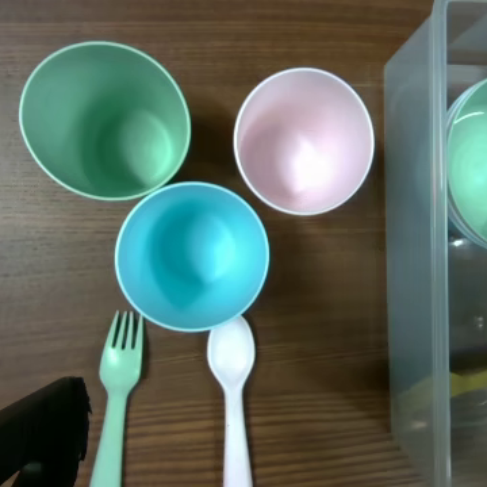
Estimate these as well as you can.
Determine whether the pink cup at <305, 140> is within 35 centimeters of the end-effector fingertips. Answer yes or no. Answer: Yes.
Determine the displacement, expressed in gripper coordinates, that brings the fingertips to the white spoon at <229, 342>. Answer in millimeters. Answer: In the end effector's own frame, reaching the white spoon at <229, 342> takes a move of 50 millimeters to the left, 124 millimeters down and 174 millimeters forward.
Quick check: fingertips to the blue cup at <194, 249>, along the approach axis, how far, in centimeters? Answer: Still 19.7 centimeters.
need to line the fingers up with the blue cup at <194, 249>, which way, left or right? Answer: Left, I think.
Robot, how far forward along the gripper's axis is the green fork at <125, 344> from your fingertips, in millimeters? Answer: Around 162 millimeters forward.
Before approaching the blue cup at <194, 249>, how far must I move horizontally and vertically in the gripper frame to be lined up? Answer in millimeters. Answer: To center the blue cup at <194, 249> on the tool axis, the gripper moves 73 millimeters to the left and 63 millimeters down.
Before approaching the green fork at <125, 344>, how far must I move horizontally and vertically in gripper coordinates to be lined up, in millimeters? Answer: To center the green fork at <125, 344> on the tool axis, the gripper moves 117 millimeters to the left and 117 millimeters down.
